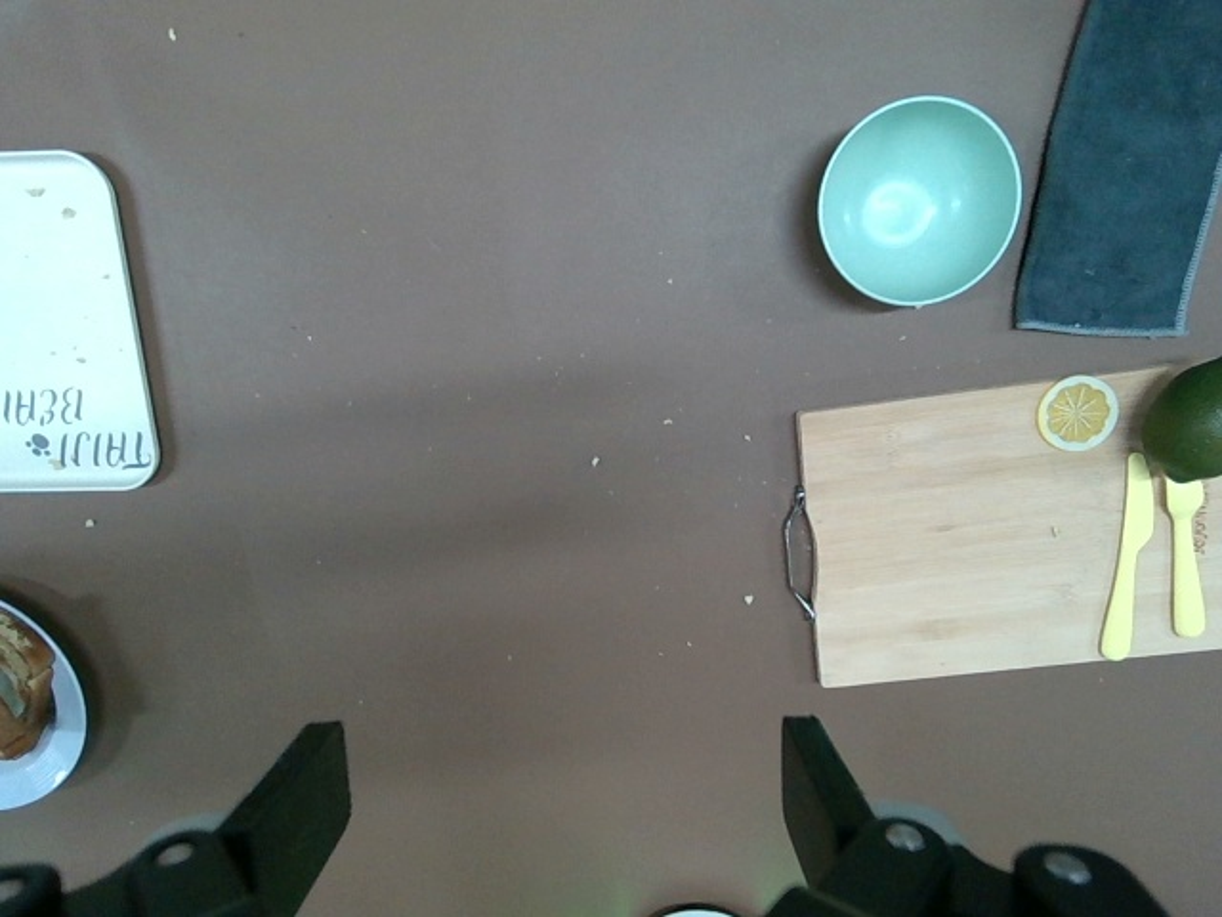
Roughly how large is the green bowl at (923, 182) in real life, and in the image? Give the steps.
Actual size ≈ 13.3 cm
Edges: (851, 132), (988, 270)
Size in the image = √((988 - 851)² + (270 - 132)²) = 194 px
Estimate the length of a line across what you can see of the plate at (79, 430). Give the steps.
Actual size ≈ 26.8 cm
Edges: (79, 155), (79, 490)
Size in the image = 490 - 155 = 335 px
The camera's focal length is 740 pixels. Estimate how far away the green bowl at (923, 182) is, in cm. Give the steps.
Depth = focal length · actual size / size in the image = 740 · 13.3 / 194 = 50.7 cm
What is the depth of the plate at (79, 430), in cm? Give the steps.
Depth = focal length · actual size / size in the image = 740 · 26.8 / 335 = 59.2 cm
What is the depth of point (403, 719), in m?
0.660
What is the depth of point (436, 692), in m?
0.652
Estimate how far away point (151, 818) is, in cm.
69.9
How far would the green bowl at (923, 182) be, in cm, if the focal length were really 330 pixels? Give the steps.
Depth = focal length · actual size / size in the image = 330 · 13.3 / 194 = 22.6 cm
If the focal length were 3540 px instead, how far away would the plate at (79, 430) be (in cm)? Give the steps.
Depth = focal length · actual size / size in the image = 3540 · 26.8 / 335 = 283.2 cm
